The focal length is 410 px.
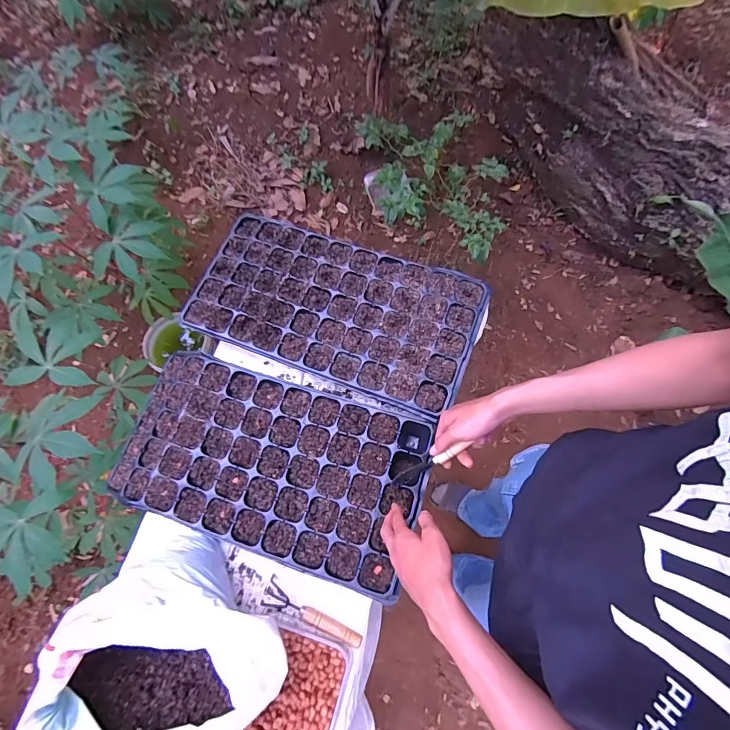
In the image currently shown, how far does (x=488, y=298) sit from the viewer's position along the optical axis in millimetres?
738

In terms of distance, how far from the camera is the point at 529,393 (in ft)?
1.637

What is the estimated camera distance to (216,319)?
0.762 m

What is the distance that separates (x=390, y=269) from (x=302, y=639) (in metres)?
0.619

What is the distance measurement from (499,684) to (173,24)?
111.21 inches

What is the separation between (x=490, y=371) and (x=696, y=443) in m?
1.285

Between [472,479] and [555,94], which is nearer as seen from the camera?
[472,479]

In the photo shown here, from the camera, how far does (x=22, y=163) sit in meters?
1.026

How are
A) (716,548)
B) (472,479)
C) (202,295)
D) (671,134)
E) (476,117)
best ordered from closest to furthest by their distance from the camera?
(716,548) < (202,295) < (472,479) < (671,134) < (476,117)

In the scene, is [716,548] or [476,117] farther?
[476,117]

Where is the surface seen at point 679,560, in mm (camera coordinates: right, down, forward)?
(205, 127, 265)

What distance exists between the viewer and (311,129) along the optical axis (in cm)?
182.9

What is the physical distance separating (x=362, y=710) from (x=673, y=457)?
2.225 feet

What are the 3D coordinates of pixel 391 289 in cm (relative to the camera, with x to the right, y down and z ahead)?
(4.9, -14.1, 75.2)

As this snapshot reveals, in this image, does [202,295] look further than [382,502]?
Yes

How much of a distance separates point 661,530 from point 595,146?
1.795m

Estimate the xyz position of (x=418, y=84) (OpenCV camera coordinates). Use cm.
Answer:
(24.6, -129.2, 187.3)

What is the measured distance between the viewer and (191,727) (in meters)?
0.453

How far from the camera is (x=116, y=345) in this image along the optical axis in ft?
4.974

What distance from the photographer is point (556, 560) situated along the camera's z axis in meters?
0.375

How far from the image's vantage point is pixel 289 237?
2.660 feet

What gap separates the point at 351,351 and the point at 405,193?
1.837 ft

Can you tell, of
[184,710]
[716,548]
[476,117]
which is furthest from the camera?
[476,117]
